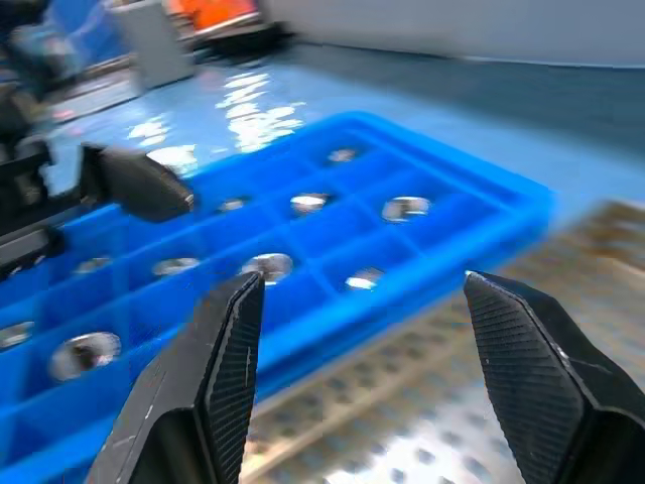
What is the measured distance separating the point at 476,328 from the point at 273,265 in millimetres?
135

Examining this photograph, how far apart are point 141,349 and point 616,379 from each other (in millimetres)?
180

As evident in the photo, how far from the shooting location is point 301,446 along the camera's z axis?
161 millimetres

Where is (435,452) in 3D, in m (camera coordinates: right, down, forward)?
(0.047, 0.082, 0.153)

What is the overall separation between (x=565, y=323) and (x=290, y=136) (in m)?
0.263

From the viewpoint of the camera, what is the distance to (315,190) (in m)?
0.269

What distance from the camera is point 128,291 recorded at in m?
0.240

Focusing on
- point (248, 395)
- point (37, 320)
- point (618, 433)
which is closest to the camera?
point (618, 433)

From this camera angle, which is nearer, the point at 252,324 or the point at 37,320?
the point at 252,324

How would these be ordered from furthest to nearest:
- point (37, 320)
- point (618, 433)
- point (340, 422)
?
point (37, 320) → point (340, 422) → point (618, 433)

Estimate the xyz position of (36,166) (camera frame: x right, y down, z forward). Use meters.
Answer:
(-0.136, -0.037, 0.189)

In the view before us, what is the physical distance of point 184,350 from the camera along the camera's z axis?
6.8 centimetres

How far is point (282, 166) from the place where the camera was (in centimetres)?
31.0

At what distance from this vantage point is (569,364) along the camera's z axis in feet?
0.208

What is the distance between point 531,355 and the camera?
72 millimetres

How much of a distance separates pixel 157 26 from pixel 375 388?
94.1cm

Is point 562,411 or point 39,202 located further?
point 39,202

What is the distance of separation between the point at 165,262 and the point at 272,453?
0.138 meters

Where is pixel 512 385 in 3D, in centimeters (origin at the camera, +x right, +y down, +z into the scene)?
(3.9, 2.9, 7.9)

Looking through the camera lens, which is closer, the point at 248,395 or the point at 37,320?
the point at 248,395

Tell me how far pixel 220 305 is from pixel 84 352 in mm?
164

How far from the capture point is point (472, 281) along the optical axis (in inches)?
3.82

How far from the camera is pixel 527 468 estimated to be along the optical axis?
72 mm
